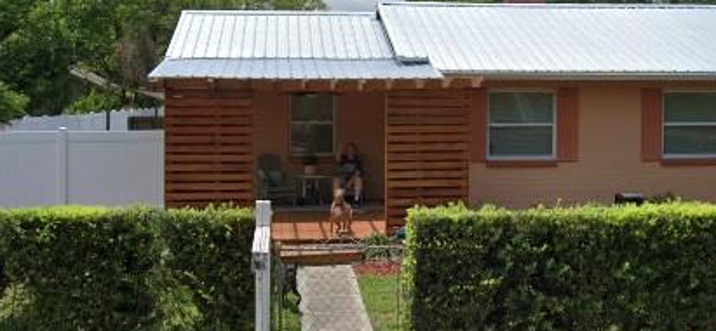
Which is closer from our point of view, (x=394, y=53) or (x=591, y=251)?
(x=591, y=251)

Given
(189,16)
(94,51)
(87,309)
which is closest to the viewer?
(87,309)

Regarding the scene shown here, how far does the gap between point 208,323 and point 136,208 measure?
0.83 m

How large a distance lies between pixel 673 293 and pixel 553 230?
35.6 inches

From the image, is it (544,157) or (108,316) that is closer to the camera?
(108,316)

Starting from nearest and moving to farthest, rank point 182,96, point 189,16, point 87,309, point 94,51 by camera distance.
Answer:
1. point 87,309
2. point 182,96
3. point 189,16
4. point 94,51

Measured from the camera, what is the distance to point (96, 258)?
23.5 ft

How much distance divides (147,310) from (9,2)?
67.2 feet

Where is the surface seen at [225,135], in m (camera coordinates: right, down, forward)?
(-1.81, -0.41, 16.40)

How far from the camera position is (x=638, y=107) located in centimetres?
1811

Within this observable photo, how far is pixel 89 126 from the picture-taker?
1122 inches

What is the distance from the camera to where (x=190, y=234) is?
23.4 ft

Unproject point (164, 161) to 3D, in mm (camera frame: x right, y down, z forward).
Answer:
(-2748, -52, 17052)

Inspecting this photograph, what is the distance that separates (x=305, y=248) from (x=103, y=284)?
18.8 ft

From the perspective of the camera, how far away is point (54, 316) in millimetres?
7141

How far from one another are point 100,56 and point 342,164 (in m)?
16.6

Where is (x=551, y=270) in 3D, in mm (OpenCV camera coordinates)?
(1222, 665, 7261)

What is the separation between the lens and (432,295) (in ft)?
23.7

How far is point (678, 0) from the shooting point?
143ft

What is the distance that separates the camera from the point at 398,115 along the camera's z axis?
1637cm

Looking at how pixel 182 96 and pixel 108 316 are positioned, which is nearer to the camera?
pixel 108 316

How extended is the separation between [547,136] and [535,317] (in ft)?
36.1

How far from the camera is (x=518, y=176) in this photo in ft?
58.5
